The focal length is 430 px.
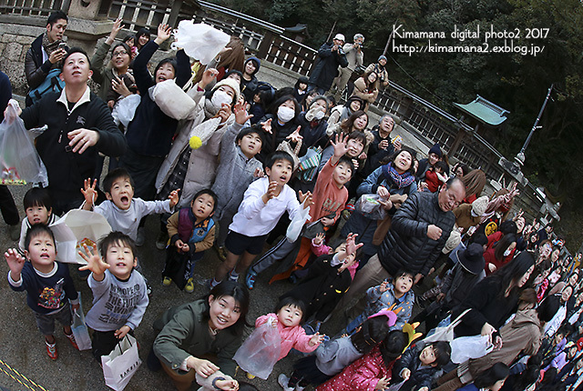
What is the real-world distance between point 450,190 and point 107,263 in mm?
3299

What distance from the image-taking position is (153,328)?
12.9 ft

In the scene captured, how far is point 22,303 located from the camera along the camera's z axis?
382 centimetres

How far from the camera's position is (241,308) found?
125 inches

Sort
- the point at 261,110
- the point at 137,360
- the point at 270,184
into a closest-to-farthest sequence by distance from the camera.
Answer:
the point at 137,360
the point at 270,184
the point at 261,110

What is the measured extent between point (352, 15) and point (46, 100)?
2111 centimetres

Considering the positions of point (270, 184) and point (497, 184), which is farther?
point (497, 184)

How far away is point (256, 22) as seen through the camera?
36.4ft

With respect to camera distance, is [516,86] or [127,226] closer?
[127,226]

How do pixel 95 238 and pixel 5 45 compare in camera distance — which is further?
pixel 5 45

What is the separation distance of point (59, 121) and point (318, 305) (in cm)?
283

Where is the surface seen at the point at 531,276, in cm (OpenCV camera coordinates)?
(325, 110, 588)

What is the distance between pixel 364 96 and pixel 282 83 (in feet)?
11.6

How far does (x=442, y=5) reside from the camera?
21172 mm

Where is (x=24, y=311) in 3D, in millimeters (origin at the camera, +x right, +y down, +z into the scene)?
(-2312, 1005, 3760)

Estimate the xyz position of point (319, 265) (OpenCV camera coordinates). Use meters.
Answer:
(0.27, 0.69, 4.22)

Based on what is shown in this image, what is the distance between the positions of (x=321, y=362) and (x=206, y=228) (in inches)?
62.9

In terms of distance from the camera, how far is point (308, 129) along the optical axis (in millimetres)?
5508

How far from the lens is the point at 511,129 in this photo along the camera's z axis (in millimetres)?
19547

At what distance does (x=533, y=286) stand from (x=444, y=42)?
56.4ft

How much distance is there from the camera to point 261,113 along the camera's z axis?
234 inches

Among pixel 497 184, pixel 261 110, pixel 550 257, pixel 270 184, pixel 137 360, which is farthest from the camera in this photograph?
pixel 497 184

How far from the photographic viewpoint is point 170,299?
4.41 m
